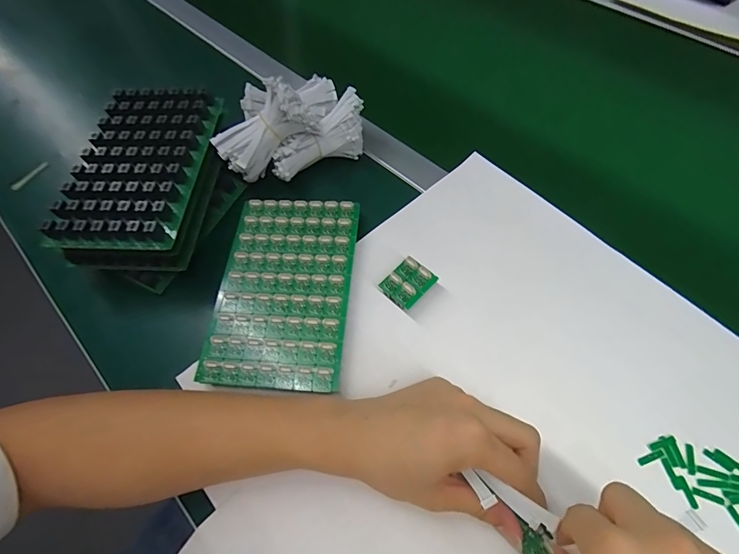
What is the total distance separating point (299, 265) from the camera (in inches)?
14.83

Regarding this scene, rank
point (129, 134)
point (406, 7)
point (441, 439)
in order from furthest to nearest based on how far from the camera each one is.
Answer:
point (406, 7)
point (129, 134)
point (441, 439)

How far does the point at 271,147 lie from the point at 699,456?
445 mm

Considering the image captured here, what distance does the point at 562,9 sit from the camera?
699mm

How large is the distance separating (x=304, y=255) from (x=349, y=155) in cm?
13.3

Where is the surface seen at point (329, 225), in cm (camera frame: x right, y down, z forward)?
(-4.0, -5.2, 39.5)

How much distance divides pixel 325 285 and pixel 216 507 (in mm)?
193

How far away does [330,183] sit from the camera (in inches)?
18.04

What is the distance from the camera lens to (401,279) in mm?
358

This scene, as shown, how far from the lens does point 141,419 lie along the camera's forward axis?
0.920ft

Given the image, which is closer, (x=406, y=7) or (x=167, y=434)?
(x=167, y=434)

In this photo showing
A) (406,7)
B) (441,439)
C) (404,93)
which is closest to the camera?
(441,439)

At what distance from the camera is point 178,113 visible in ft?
1.303

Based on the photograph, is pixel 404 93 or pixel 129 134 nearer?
pixel 129 134

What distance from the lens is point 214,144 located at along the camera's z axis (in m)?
0.390

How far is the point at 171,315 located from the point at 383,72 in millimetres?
1061

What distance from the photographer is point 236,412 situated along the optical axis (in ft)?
0.928

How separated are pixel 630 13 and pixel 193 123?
0.629 m

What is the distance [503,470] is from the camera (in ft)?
0.811

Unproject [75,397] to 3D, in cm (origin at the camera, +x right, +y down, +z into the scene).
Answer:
(-22.5, 9.3, 30.4)

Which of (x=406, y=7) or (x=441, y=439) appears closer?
(x=441, y=439)

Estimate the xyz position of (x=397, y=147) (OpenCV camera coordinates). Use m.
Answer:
(0.032, -0.150, 0.462)

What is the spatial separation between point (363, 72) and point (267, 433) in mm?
1131
